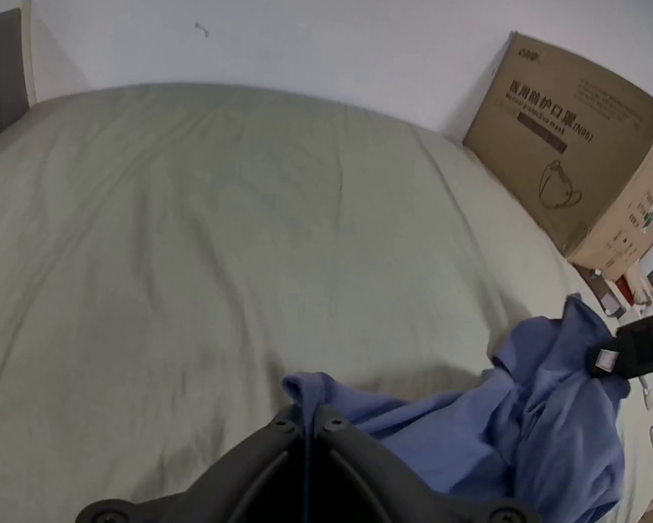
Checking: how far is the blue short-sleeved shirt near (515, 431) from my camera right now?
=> Its depth is about 18.3 centimeters.
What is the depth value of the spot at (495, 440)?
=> That's 18.0 centimeters.
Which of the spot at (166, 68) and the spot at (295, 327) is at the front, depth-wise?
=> The closer one is the spot at (295, 327).
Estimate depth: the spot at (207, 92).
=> 60.1 centimeters from the camera.
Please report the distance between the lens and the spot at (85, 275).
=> About 18.8 centimeters from the camera.
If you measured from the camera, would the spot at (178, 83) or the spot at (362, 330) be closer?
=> The spot at (362, 330) is closer to the camera.
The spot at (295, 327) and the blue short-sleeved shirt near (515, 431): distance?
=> Roughly 21.6 centimeters.
